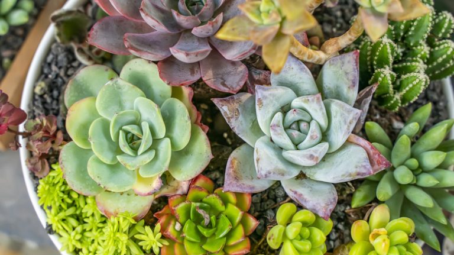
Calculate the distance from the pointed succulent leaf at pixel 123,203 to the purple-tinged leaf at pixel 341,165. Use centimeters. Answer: Roughly 13.0 centimeters in a straight line.
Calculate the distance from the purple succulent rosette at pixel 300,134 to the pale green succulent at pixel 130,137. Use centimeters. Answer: Roughly 9.9 centimeters in a straight line.
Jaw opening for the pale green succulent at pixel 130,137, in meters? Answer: Around 0.088 meters, I'd say.
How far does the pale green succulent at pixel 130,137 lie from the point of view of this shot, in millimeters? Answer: Depth: 398 millimeters.
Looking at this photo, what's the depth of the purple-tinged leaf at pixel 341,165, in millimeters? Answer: Estimated at 373 millimeters.
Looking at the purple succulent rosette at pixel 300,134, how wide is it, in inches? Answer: roughly 3.5 inches
